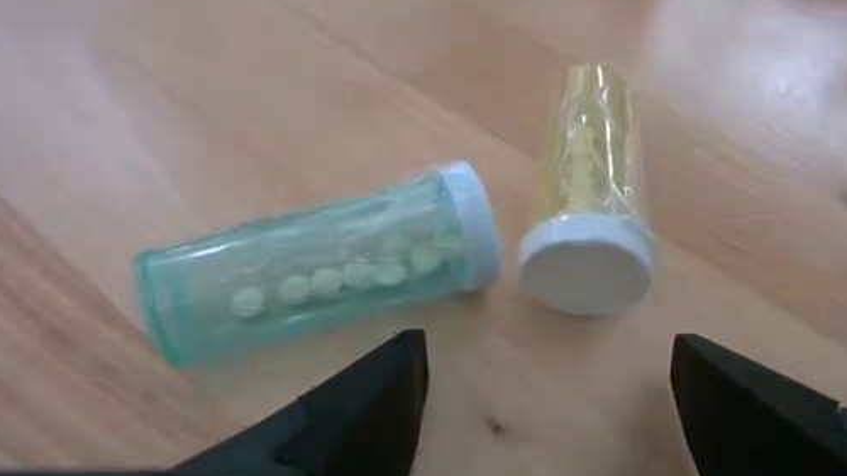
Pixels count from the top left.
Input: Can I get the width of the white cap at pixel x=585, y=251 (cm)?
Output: 2.5
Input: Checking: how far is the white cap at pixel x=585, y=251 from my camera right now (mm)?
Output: 102
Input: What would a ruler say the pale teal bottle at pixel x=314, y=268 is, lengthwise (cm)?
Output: 6.0
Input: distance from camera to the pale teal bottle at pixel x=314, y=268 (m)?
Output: 0.095
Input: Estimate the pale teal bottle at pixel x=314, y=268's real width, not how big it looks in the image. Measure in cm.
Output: 2.1
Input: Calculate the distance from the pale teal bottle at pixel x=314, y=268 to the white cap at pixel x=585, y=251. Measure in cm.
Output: 4.8
